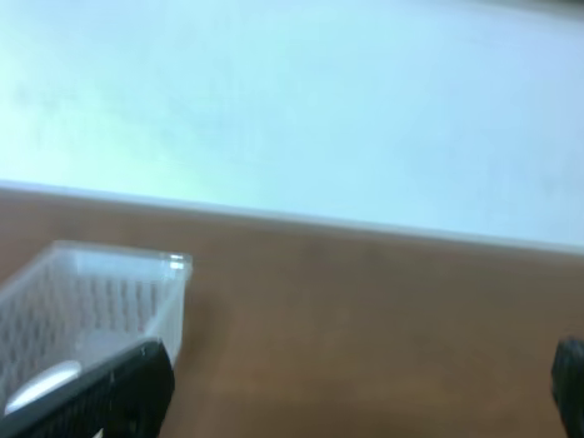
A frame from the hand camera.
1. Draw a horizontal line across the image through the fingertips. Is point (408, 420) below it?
yes
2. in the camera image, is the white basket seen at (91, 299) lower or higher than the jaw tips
higher
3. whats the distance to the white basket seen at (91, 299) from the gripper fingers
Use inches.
14.4
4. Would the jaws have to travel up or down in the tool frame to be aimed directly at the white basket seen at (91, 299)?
down
